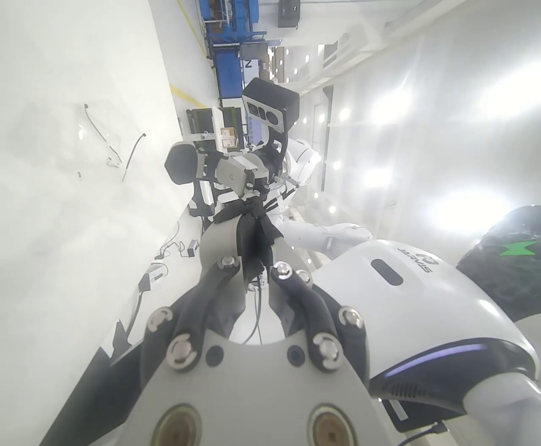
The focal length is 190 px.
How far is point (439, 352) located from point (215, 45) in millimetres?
5938

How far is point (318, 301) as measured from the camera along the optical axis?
0.075 metres

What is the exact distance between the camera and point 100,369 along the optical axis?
1.687ft

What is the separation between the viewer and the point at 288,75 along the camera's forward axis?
5.633m

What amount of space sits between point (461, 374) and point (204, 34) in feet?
19.542

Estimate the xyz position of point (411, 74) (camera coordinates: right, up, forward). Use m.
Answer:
(2.709, 2.625, 3.376)

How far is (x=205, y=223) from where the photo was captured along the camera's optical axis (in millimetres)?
3156

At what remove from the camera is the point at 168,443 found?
43 mm

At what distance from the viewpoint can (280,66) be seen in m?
5.476

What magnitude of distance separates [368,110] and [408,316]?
5.150 meters

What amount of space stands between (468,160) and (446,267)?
12.497 ft

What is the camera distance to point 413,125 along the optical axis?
3.405 metres

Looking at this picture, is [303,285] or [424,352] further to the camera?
[424,352]

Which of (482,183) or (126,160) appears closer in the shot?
(126,160)

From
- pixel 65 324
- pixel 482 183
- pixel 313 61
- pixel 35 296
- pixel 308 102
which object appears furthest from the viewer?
pixel 308 102

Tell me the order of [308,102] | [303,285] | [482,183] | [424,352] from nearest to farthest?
[303,285] < [424,352] < [482,183] < [308,102]

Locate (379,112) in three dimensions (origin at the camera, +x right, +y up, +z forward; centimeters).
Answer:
(250.1, 228.8, 395.8)

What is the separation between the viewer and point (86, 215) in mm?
264

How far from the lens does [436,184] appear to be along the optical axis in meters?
3.172

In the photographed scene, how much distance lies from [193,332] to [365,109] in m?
5.455

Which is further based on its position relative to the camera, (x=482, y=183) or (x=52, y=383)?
(x=482, y=183)

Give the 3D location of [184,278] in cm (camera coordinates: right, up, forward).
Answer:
(-89.6, -68.0, 222.8)

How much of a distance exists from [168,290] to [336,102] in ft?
18.910
